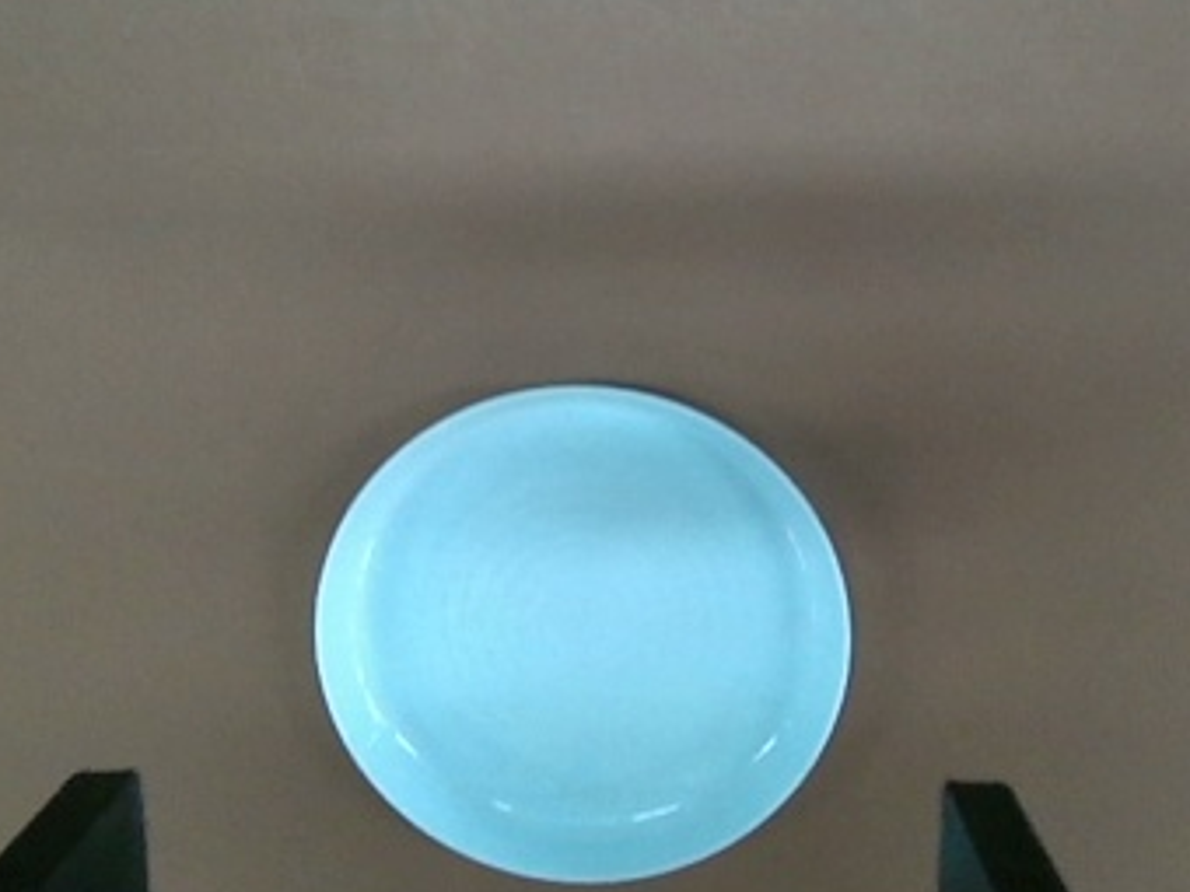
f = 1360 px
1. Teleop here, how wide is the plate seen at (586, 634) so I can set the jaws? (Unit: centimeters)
18.5
